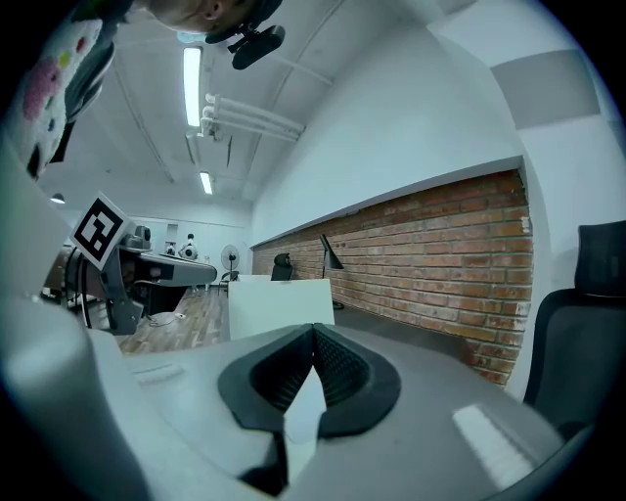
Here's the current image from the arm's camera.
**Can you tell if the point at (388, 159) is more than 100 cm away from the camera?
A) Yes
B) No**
B)

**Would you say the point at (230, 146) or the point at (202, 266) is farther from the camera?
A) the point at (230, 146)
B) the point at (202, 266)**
A)

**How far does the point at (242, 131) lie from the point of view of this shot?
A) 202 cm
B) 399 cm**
A)

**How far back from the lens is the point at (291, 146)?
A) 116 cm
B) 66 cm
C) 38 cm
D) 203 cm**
D)

